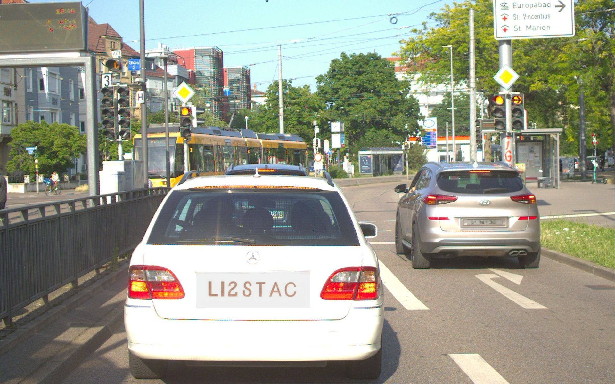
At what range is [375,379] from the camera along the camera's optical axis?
7.56 metres

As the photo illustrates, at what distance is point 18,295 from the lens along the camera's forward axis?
357 inches

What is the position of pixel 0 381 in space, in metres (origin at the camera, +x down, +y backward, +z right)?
(1.26, -7.19, -2.00)

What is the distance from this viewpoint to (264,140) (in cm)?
6073

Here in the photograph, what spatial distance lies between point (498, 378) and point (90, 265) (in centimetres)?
565

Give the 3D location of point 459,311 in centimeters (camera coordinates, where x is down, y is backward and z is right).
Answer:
(133, -1187, 167)

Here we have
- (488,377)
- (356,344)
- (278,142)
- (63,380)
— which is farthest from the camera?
(278,142)

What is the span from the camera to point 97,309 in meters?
10.9

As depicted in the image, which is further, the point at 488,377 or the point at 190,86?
the point at 190,86

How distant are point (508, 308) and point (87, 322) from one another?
4.77 m

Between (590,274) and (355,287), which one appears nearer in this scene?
(355,287)

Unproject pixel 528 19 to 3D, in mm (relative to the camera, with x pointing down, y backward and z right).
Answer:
(-3720, -24274, 4925)

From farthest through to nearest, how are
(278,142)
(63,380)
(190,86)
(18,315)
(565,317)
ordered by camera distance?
(278,142) → (190,86) → (565,317) → (18,315) → (63,380)

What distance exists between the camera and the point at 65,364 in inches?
307

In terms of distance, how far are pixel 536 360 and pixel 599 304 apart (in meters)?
3.92

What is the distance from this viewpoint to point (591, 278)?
15392 mm

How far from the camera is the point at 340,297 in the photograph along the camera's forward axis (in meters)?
6.87

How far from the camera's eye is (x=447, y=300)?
12.9 m

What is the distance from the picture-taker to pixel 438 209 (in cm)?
1596

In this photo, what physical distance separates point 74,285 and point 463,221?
638 centimetres

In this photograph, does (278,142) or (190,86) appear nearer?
(190,86)

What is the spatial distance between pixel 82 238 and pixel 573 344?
5280 millimetres

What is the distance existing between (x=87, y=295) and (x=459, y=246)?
252 inches
